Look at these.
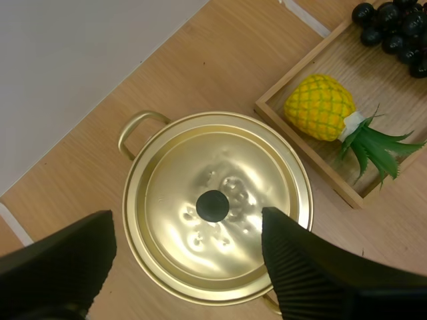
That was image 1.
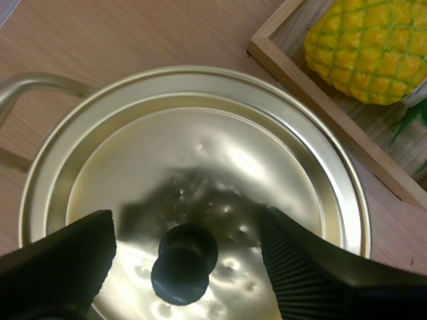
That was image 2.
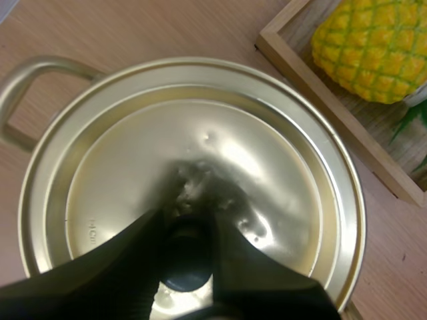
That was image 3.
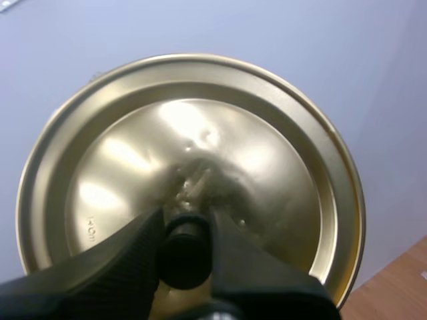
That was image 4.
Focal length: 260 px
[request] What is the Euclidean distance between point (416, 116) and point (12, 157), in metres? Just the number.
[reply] 0.711
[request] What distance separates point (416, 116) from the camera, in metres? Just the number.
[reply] 0.519
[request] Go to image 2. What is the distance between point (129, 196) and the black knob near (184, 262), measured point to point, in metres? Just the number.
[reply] 0.049
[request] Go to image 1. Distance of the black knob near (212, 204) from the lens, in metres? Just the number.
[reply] 0.207
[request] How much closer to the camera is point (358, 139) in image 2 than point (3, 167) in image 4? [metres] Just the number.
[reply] 0.192
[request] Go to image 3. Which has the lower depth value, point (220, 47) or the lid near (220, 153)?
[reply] lid near (220, 153)
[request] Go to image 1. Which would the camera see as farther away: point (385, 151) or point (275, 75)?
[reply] point (275, 75)
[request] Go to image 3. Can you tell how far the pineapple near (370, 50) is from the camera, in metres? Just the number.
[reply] 0.130
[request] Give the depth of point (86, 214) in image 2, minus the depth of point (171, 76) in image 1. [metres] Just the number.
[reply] -0.201
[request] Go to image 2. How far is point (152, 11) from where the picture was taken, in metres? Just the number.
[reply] 0.186
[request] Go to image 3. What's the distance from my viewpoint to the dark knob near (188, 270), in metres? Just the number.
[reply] 0.110
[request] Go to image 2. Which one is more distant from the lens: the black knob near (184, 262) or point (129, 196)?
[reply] point (129, 196)
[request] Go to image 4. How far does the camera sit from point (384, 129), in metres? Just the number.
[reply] 0.506
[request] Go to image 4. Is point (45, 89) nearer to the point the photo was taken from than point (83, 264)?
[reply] no
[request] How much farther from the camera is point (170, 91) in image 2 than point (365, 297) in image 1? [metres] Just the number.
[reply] 0.069
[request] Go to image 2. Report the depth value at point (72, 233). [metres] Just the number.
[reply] 0.088
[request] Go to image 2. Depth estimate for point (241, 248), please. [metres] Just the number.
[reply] 0.126
